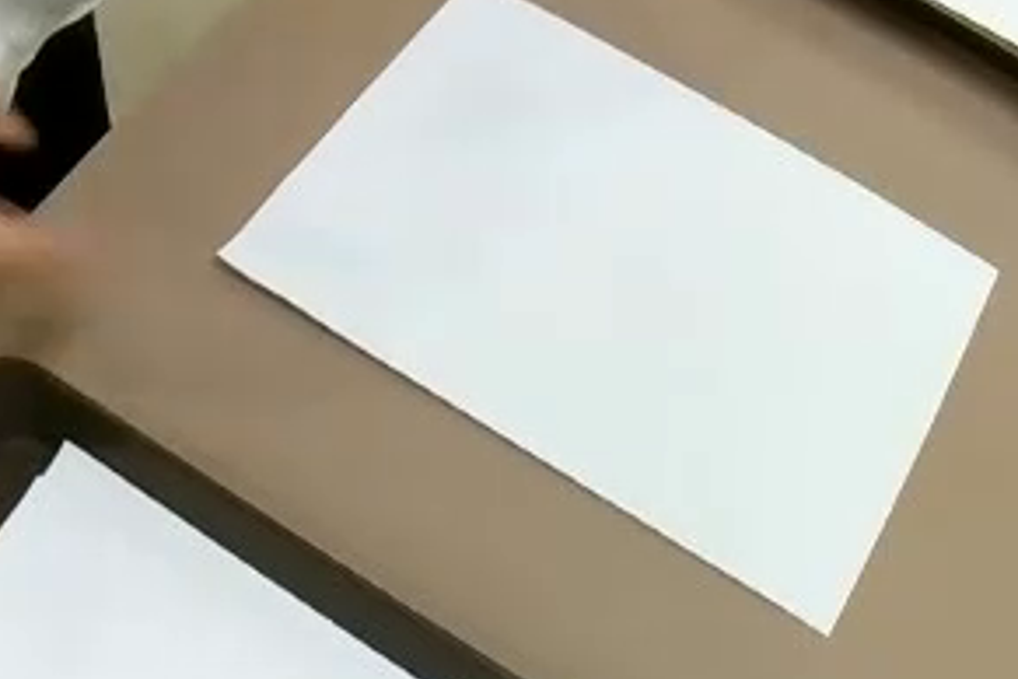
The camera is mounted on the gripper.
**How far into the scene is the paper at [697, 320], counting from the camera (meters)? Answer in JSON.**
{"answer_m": 0.534}

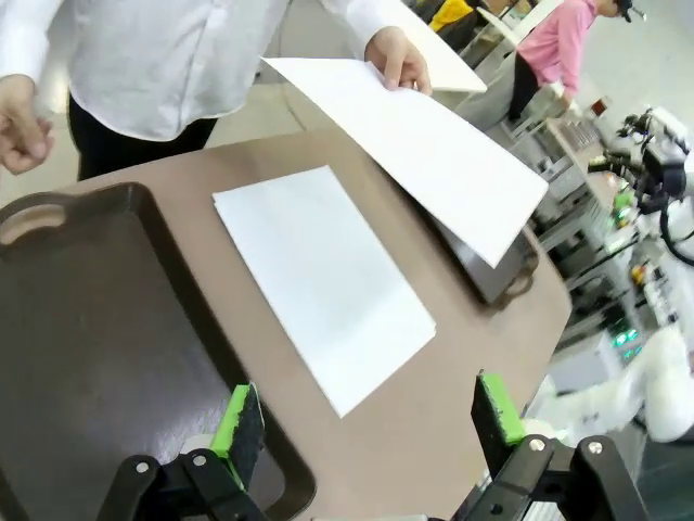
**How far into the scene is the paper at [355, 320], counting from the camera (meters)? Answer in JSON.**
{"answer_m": 0.502}

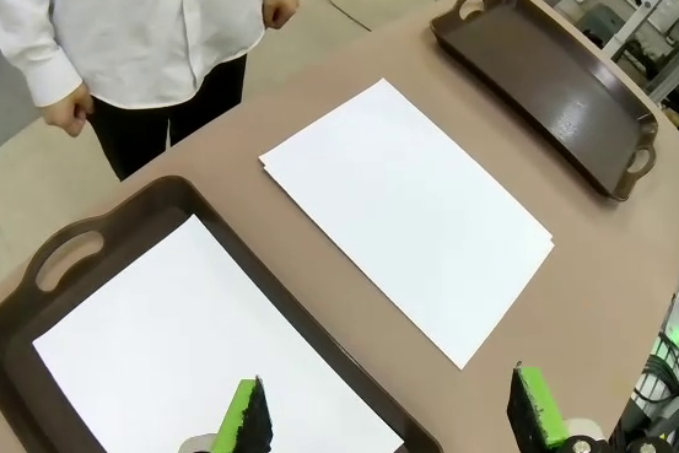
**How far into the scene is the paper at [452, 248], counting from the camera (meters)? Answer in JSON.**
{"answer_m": 0.488}

